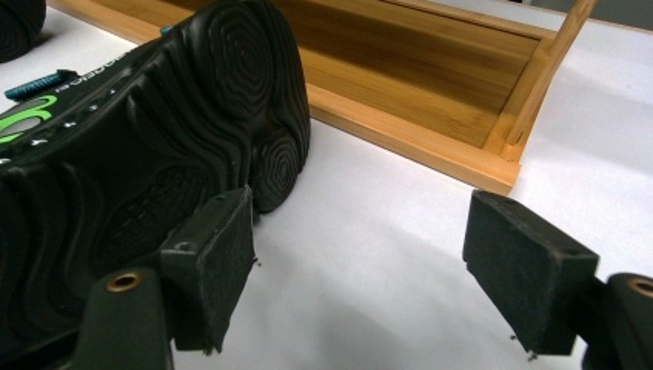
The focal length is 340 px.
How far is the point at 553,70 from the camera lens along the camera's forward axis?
0.16 metres

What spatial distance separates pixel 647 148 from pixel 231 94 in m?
0.24

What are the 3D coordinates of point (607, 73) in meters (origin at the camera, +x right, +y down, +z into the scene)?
(0.224, -0.089, 0.265)

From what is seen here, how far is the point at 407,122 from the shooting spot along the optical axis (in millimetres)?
199

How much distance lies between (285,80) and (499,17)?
0.905 feet

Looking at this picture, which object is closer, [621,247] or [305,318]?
[305,318]

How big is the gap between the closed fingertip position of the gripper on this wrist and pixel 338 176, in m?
0.07

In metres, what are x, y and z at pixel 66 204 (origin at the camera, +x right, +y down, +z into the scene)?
(-0.064, 0.005, 0.082)

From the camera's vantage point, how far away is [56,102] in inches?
4.19

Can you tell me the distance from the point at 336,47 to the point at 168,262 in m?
0.25

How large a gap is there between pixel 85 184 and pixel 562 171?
22.0cm

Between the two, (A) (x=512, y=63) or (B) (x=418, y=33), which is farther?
(B) (x=418, y=33)

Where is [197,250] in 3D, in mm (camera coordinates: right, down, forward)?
(-24, 12, 63)

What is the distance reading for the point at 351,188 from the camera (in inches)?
6.85

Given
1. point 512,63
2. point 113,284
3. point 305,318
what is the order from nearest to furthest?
point 113,284 → point 305,318 → point 512,63

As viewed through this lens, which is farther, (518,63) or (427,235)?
(518,63)

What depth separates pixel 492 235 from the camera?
0.286 ft

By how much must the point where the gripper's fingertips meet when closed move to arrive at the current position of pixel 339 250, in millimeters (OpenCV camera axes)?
(-3, 23, 37)

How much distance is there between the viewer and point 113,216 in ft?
0.30

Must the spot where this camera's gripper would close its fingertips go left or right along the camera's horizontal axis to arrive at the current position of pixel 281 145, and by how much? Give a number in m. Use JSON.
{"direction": "left", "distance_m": 0.029}

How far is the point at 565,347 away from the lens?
70 mm

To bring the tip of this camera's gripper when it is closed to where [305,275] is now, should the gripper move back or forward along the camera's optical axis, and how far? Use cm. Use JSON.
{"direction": "forward", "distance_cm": 2.8}

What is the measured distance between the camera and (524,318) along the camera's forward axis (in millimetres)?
75

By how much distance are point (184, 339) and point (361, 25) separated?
0.996 ft

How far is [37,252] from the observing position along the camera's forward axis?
0.259 ft

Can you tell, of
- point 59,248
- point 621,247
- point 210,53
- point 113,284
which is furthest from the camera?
point 621,247

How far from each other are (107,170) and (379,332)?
10.5cm
